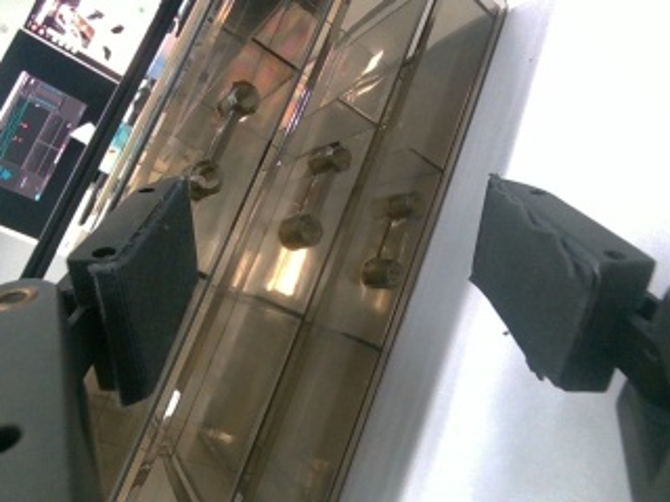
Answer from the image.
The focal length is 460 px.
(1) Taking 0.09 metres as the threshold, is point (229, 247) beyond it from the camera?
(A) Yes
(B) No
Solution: (A)
